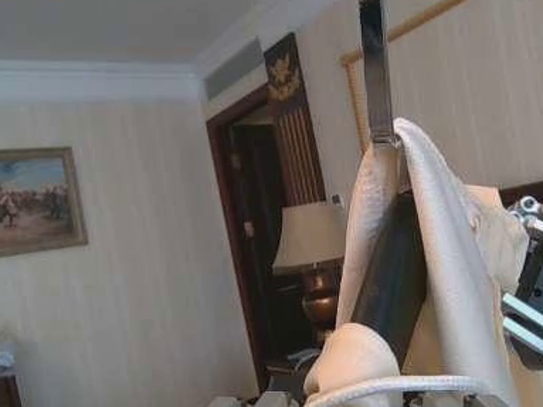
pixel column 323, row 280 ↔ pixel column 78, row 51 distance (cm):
192.7
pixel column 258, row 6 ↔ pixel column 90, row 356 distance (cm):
219.9
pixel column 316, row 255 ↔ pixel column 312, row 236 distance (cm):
9.9
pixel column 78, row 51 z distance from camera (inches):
132.0
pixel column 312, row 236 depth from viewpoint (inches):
103.0
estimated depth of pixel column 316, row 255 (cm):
257.8
